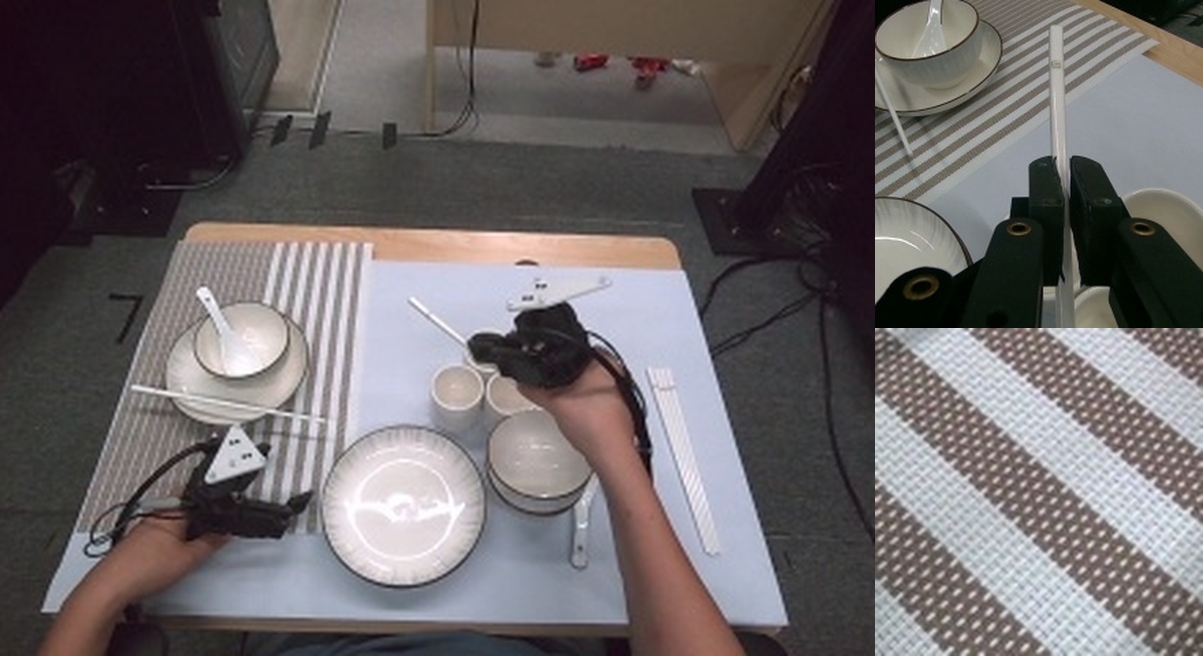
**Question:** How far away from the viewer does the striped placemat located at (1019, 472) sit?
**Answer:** roughly 11.3 cm

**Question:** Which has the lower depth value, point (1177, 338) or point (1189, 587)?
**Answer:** point (1189, 587)

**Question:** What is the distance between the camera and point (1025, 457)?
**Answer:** roughly 11.5 cm

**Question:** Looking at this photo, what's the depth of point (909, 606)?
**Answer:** roughly 10.0 cm

